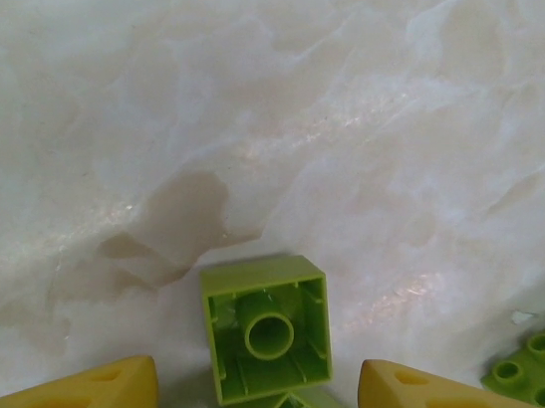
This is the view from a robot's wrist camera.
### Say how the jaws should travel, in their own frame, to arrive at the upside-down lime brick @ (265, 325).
2 mm right, then 0 mm up, then 19 mm forward

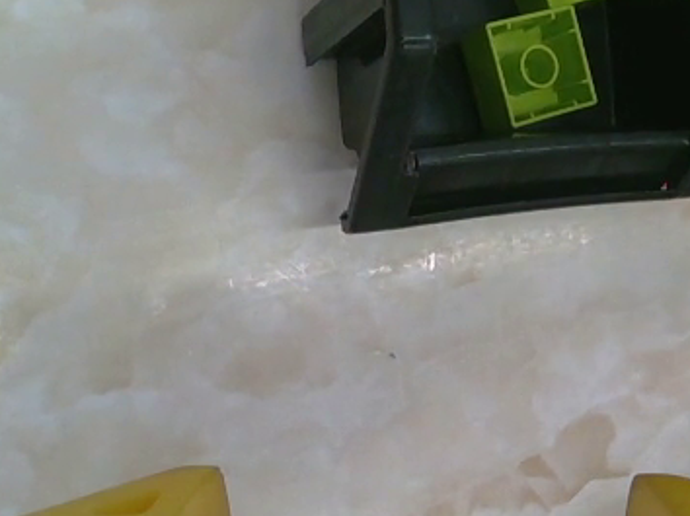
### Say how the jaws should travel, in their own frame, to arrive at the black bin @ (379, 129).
11 mm left, then 15 mm up, then 100 mm forward

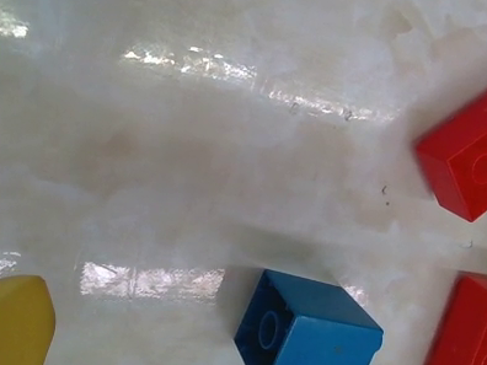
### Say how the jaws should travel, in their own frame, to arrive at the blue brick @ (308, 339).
5 mm right, then 63 mm down, then 45 mm forward

